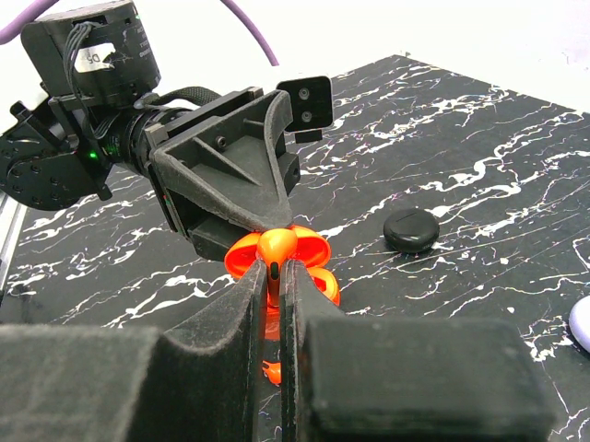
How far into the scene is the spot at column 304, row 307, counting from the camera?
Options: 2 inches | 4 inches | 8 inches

4 inches

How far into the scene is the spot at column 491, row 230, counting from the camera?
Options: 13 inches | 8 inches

13 inches

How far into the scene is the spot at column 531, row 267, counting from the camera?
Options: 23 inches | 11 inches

11 inches

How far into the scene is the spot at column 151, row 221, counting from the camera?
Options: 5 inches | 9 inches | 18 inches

18 inches

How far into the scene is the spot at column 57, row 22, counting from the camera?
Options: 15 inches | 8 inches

8 inches

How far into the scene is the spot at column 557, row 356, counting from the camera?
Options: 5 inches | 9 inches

9 inches

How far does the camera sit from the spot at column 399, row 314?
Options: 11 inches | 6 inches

11 inches

